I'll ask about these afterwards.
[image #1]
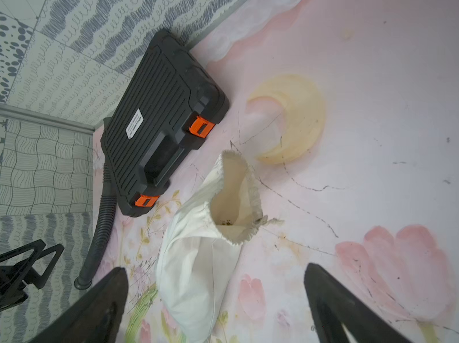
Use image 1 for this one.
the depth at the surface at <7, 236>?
552 mm
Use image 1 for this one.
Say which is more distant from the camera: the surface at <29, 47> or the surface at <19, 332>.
The surface at <19, 332>
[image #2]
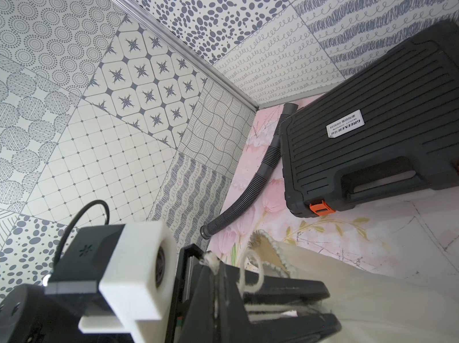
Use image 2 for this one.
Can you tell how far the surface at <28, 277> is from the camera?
522 mm
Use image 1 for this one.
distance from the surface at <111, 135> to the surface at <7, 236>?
460 mm
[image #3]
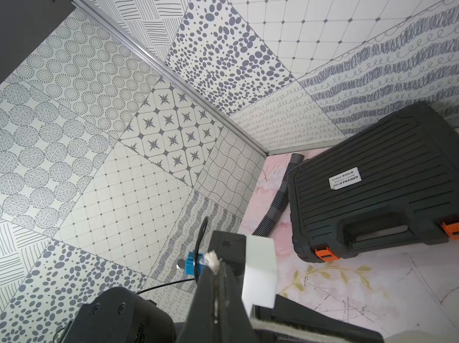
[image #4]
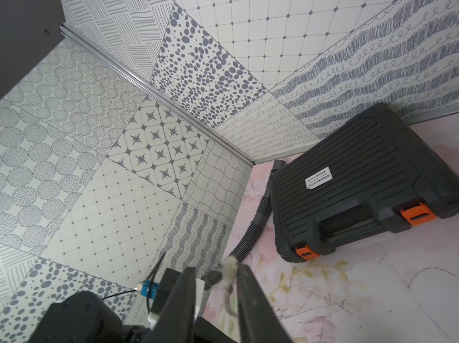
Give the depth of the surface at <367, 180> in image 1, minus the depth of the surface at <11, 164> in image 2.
-203 mm
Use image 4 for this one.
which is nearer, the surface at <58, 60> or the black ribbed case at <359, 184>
The black ribbed case at <359, 184>
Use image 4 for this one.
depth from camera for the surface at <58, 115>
632 mm
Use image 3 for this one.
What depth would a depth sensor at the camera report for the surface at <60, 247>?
579 mm
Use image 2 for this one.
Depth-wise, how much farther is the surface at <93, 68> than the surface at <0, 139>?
107 mm
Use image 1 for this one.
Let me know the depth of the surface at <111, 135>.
526 mm
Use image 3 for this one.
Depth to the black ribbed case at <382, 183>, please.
443 mm
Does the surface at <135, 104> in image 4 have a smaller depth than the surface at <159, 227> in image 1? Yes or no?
No
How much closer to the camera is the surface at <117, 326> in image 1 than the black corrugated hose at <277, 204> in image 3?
620 mm
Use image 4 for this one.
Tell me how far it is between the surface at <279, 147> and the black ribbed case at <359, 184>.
433 mm
